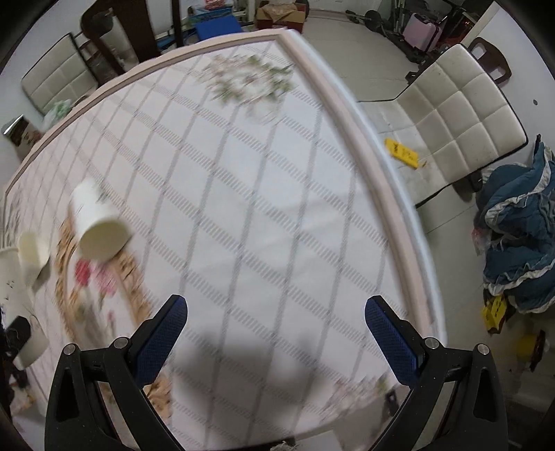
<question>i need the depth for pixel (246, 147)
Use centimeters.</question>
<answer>The camera sees pixel (246, 147) at a depth of 25.2 centimeters.</answer>
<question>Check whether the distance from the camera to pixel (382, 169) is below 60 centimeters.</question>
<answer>yes</answer>
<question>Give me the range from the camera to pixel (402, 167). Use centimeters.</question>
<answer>From the viewpoint of this photo, pixel (402, 167) is 60.4 centimeters away.</answer>
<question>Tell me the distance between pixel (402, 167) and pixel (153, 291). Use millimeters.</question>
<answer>The vector from pixel (402, 167) to pixel (153, 291) has a length of 750 millimeters.</answer>
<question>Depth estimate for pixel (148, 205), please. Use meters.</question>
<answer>The depth of pixel (148, 205) is 0.234 meters.</answer>
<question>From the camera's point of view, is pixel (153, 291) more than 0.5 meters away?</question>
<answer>no</answer>
